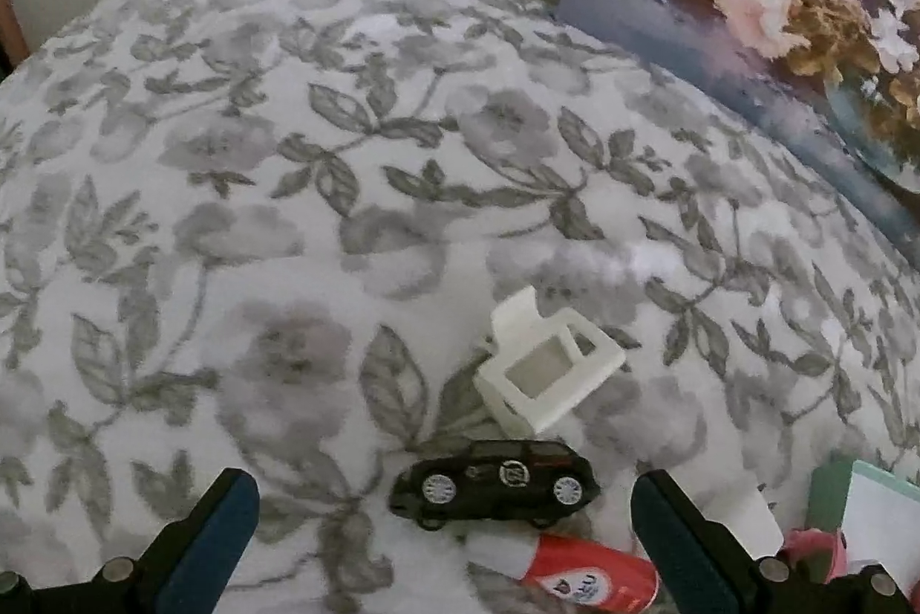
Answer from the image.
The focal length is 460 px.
**Can you estimate how wide the black toy car actually is? In millimetres, please. Leave out the unit.**
27

**Can you estimate how far the black toy car at (540, 482) is from the grey floral cloth at (240, 224)? In millimetres, please. Leave out the unit.**
177

**the depth at the grey floral cloth? In millimetres, please. Leave out the unit.**
201

**How far back from the lens is the black toy car? In millimetres, please. Leave out the unit.**
144

